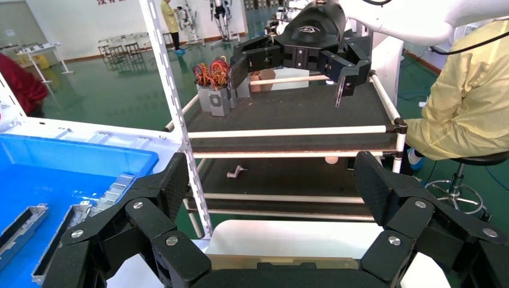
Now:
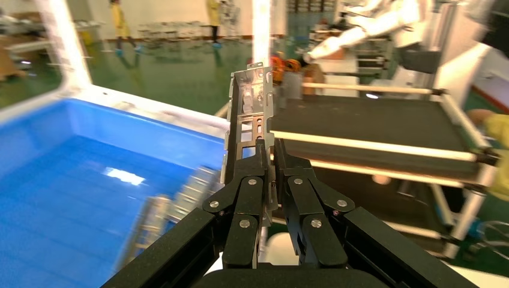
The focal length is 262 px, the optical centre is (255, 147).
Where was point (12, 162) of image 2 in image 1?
out of view
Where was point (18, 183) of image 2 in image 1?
out of view
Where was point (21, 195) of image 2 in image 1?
out of view
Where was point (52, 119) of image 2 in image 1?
out of view
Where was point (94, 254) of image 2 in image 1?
[24, 253]
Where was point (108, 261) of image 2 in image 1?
[35, 257]
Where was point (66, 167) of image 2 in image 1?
[3, 192]
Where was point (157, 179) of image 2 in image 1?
[84, 190]
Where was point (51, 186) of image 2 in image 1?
out of view
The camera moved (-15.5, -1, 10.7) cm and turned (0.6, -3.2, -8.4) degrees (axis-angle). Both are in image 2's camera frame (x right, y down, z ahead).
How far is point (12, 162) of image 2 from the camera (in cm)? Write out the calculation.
In image 1: out of view, so can't triangulate
Depth by eye ≈ 37.6 cm
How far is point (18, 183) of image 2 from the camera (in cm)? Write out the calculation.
In image 1: out of view, so can't triangulate
Depth by eye ≈ 35.3 cm
